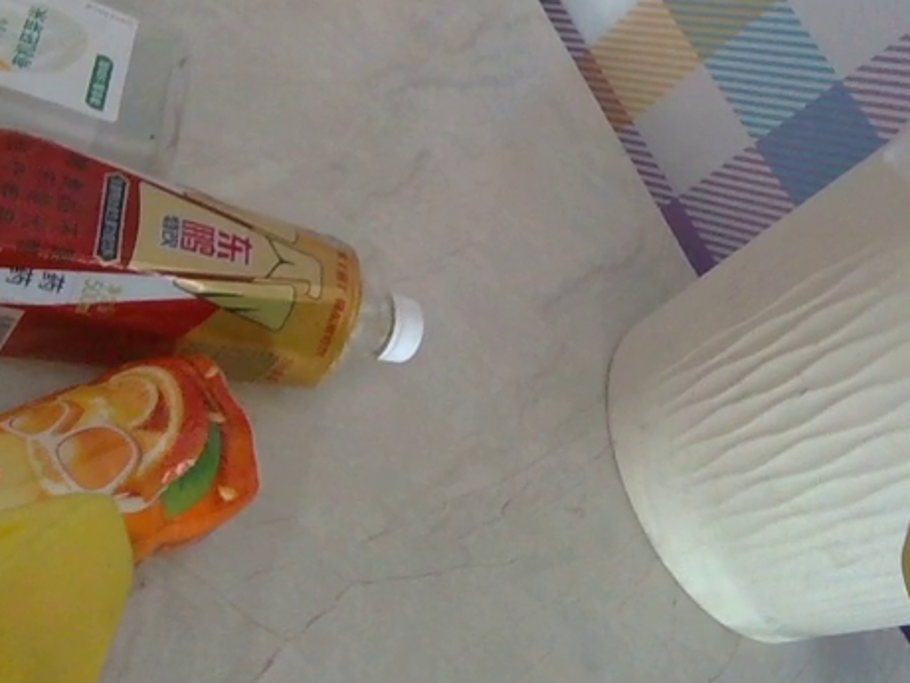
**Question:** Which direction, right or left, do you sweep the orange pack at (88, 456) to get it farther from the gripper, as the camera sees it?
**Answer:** Left.

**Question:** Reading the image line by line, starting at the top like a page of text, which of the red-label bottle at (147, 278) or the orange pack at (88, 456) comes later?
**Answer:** The orange pack.

